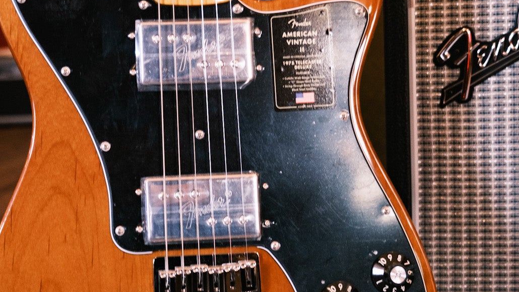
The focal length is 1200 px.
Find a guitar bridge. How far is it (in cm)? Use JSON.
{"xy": [207, 284], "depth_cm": 84.4}
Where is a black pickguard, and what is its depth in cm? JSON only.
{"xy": [271, 147], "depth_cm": 86.5}
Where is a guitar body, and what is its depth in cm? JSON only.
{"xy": [101, 259], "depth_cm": 84.9}
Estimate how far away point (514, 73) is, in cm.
96.8
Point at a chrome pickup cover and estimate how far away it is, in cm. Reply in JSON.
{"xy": [201, 208], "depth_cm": 85.8}
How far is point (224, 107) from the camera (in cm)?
86.6
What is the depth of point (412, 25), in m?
0.98
